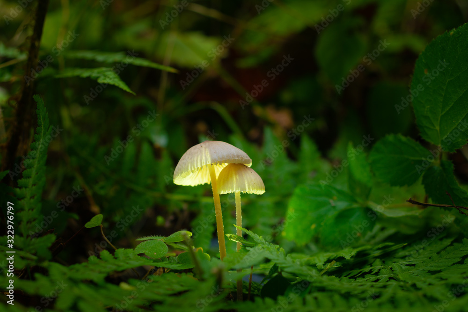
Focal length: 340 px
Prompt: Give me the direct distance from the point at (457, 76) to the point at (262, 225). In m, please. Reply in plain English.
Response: Straight line: 0.121 meters.

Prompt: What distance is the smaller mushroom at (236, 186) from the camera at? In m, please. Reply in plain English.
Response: It's roughly 0.139 meters from the lens.

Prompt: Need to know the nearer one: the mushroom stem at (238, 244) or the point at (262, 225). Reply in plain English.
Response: The closer one is the mushroom stem at (238, 244).

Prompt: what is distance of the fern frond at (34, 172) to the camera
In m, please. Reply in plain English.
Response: Somewhere near 0.124 meters.

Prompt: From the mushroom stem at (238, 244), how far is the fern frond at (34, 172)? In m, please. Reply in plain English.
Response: My estimate is 0.081 meters.

